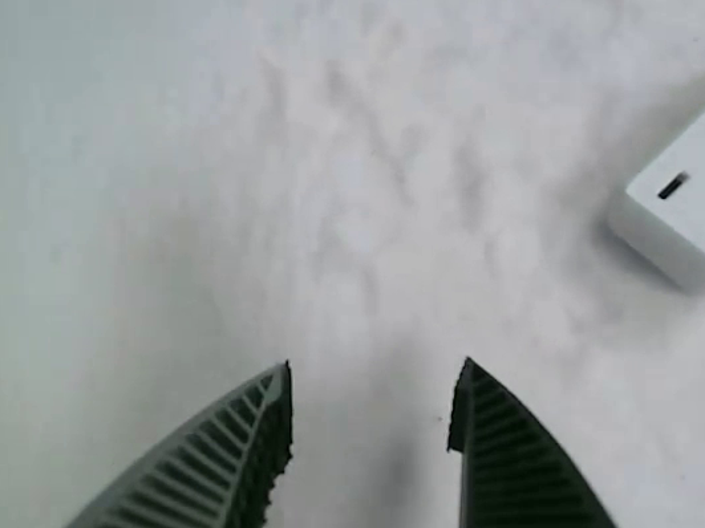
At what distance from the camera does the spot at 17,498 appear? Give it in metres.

0.183 metres, roughly.

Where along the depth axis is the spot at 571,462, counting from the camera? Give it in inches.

About 3.8 inches.

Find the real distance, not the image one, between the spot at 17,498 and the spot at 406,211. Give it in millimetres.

My estimate is 149 millimetres.

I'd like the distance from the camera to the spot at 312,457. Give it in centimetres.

Close to 15.5 centimetres.

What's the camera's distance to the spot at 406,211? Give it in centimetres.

Around 16.4 centimetres.

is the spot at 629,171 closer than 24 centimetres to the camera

yes

